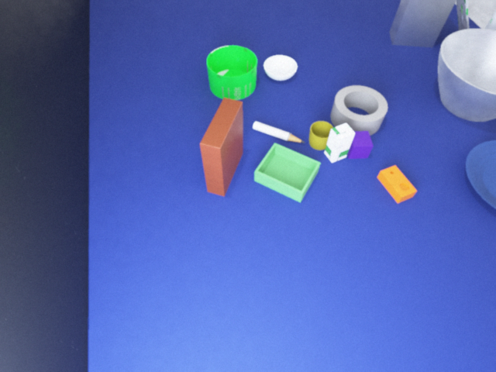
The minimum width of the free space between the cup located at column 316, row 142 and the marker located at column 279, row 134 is 0.010 meters.
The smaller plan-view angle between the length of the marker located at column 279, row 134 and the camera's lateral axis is 25 deg.
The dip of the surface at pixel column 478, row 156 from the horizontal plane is 29 deg.
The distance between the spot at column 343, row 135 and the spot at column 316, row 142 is 0.070 meters.
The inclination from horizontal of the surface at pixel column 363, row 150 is 90 deg.
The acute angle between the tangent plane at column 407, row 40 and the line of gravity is 0 deg.
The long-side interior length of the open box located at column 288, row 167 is 0.094 meters.
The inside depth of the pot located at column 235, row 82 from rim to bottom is 0.067 meters.
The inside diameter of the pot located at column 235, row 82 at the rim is 0.113 meters.
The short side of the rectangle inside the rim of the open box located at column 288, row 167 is 0.076 meters.
